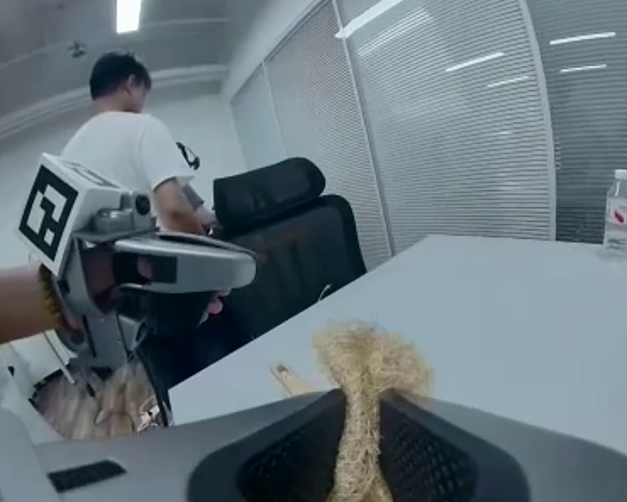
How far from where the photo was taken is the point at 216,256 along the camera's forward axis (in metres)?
0.17

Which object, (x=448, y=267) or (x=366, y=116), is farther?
(x=366, y=116)

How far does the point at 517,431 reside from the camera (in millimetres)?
48

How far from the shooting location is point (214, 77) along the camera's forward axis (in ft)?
8.20

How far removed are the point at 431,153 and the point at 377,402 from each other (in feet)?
4.30

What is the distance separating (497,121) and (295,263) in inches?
39.34

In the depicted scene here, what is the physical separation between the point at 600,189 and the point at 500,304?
2.763 feet

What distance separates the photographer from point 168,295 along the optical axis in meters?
0.17

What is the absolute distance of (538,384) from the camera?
0.649 feet

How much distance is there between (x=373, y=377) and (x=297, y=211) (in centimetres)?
63.5

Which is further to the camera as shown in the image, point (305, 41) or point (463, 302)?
point (305, 41)

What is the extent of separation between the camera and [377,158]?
1.43 m

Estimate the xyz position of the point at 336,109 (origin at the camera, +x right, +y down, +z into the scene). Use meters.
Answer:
(0.117, -0.895, 1.527)

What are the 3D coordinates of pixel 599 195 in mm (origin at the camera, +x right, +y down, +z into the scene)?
(1051, -241, 595)

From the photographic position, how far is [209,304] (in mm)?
180

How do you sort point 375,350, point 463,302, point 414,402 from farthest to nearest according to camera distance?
1. point 463,302
2. point 375,350
3. point 414,402

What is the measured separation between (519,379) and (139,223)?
418 millimetres

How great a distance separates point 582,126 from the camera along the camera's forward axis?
1.889 feet

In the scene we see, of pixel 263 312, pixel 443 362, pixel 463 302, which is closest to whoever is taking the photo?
pixel 443 362

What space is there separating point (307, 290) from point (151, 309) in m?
0.54

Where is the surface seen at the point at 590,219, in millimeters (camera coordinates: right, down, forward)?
(1063, -152, 646)

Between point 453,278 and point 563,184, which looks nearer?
point 453,278

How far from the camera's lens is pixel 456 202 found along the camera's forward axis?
1.13 m
